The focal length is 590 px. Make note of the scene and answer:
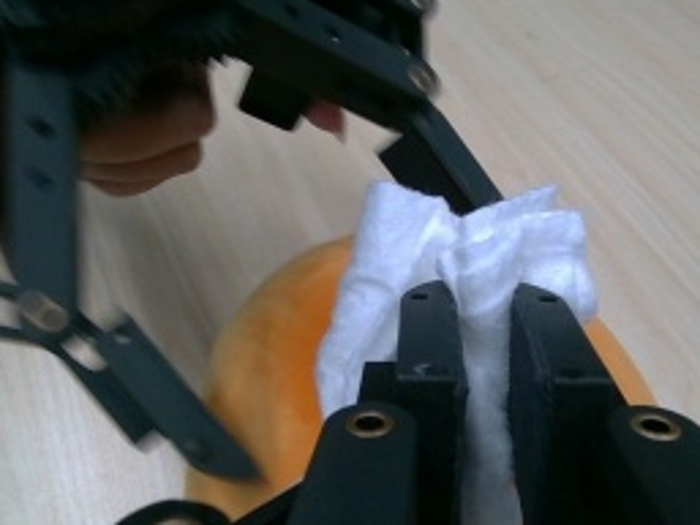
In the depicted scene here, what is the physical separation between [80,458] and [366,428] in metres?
0.171

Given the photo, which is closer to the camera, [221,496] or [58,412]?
[221,496]

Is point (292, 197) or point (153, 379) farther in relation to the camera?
point (292, 197)

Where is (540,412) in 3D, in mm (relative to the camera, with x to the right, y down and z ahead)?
(24, 19, 72)

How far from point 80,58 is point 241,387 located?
2.77 inches

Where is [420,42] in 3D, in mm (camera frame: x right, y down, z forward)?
(19, -58, 156)

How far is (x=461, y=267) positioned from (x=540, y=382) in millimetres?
36

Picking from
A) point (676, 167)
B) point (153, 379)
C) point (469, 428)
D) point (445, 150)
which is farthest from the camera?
point (676, 167)

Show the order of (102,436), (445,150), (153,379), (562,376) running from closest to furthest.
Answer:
(562,376)
(153,379)
(445,150)
(102,436)

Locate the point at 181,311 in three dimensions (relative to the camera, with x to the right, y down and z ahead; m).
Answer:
(-0.066, 0.020, 0.243)

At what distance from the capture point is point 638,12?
1.375 ft

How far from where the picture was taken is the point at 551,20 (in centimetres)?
40.2

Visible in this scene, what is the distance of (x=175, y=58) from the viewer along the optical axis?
0.135 meters

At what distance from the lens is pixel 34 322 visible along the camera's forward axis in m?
0.107

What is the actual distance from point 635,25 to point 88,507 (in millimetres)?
434

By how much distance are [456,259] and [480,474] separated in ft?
0.124

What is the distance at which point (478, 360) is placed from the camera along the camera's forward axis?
95 millimetres

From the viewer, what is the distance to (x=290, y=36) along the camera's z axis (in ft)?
0.435

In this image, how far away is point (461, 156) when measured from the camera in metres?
0.144

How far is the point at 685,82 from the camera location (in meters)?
0.368

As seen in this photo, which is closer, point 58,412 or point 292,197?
point 58,412

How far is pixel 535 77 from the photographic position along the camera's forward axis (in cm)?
35.8
